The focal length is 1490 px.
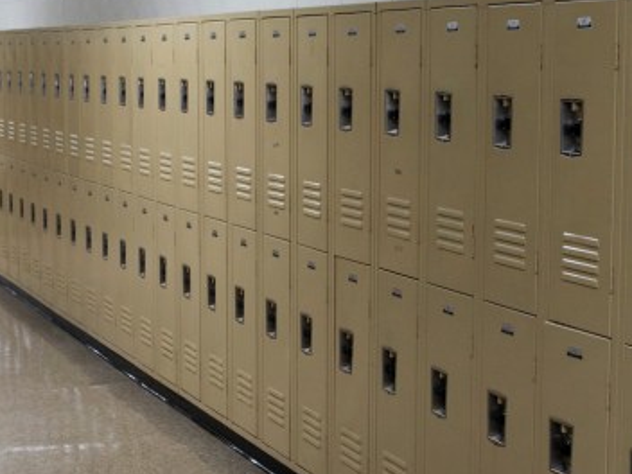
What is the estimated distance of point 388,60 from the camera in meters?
5.09

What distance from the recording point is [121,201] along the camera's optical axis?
822cm

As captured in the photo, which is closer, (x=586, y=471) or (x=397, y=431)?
(x=586, y=471)

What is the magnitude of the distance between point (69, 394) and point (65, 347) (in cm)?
130

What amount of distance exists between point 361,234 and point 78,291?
13.7 feet

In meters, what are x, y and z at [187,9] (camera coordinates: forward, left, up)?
(8.34, 0.72, 1.27)

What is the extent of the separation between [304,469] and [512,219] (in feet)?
6.20

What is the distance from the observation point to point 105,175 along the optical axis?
8.51m

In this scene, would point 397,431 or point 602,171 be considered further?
point 397,431

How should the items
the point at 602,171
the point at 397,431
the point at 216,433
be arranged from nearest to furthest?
the point at 602,171, the point at 397,431, the point at 216,433

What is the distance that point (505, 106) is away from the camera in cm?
440

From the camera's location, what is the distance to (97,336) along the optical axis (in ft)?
28.8

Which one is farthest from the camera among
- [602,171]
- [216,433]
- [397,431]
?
[216,433]

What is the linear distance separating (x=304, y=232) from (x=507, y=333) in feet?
5.18

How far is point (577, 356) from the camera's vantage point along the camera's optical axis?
13.3 ft

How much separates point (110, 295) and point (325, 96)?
3253 millimetres

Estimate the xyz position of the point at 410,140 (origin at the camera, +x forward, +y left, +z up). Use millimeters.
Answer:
(4966, -314, 320)

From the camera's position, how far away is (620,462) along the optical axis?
3.89 metres

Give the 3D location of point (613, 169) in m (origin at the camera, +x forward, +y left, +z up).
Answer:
(3.87, -0.77, 0.17)

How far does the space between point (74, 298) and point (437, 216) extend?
4879 mm

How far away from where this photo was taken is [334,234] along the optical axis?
557cm

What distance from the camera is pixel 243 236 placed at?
643cm
